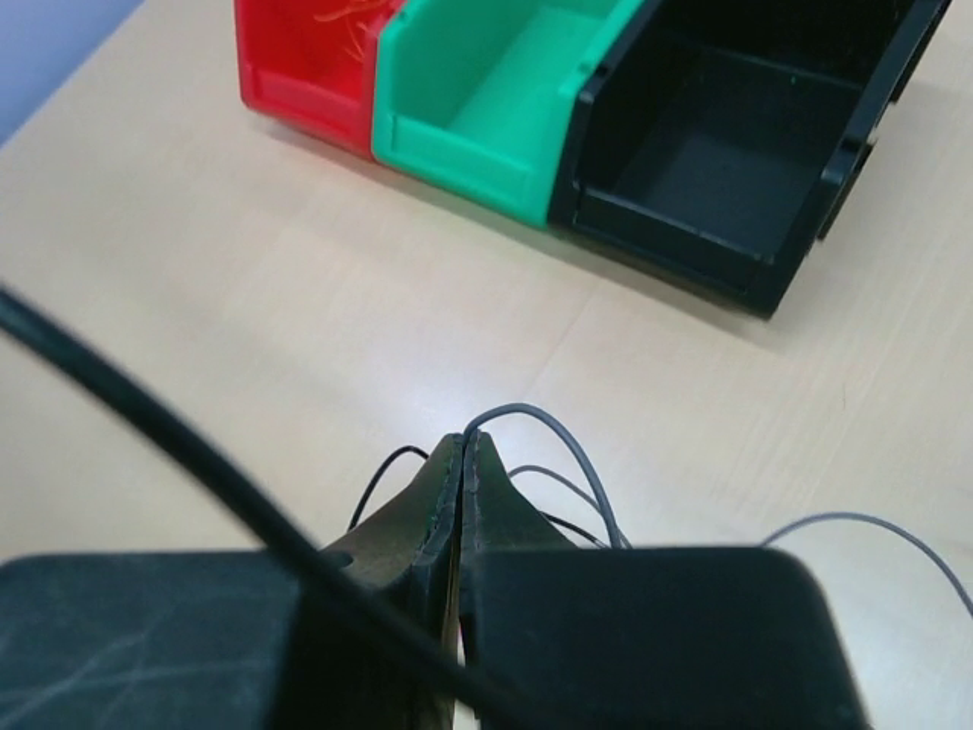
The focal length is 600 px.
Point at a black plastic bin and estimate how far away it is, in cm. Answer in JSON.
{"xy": [718, 148], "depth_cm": 33.6}
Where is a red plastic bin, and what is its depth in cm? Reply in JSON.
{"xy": [309, 52], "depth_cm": 40.4}
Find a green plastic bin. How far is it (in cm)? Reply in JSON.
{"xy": [481, 76], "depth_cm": 38.8}
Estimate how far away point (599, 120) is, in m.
0.285
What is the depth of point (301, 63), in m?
0.401
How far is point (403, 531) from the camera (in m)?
0.086
